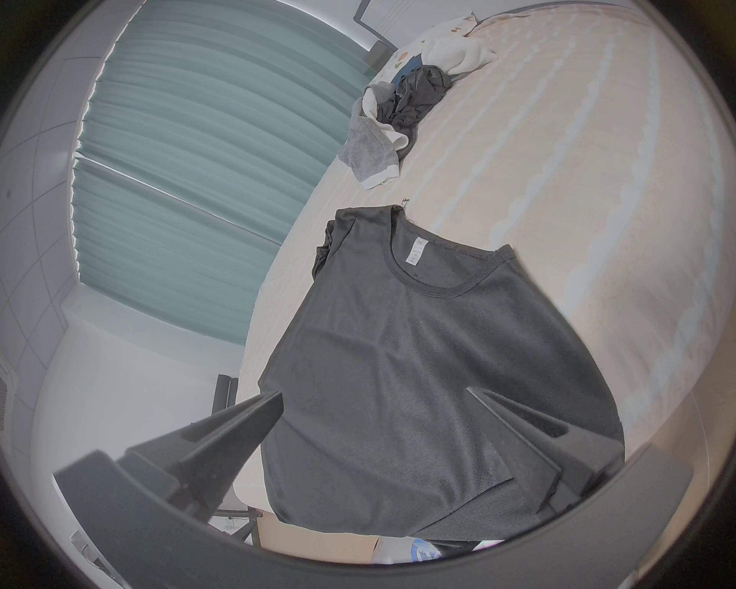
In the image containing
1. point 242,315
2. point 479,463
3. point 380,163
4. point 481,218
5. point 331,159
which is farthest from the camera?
point 242,315

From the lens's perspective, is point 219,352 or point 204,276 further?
point 219,352

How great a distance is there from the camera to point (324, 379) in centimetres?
27.1

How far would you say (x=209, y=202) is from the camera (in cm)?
124.7

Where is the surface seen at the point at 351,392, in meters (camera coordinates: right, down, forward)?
(-0.018, 0.114, 0.216)

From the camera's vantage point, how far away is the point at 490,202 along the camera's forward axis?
161mm

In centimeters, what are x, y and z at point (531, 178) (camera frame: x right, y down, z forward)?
(14.6, -10.3, 13.0)

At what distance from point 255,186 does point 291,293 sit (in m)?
1.274

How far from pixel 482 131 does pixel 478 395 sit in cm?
30.1

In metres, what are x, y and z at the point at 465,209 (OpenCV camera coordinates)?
(0.102, -0.088, 0.184)

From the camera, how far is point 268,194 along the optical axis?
138.5cm

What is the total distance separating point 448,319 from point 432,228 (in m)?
0.112

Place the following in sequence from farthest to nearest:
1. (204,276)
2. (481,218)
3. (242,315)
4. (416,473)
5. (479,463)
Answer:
1. (242,315)
2. (204,276)
3. (481,218)
4. (416,473)
5. (479,463)

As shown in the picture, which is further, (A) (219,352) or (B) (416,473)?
(A) (219,352)

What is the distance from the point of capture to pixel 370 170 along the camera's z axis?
36.3 centimetres

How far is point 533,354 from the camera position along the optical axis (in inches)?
3.70

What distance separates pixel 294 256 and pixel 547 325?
0.799 metres

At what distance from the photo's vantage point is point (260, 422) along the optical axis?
0.072 m

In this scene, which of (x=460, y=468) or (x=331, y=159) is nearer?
(x=460, y=468)

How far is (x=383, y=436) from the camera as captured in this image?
15.7cm

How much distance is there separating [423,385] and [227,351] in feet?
9.089

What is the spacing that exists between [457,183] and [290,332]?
44.5 cm

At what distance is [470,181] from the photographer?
0.189m
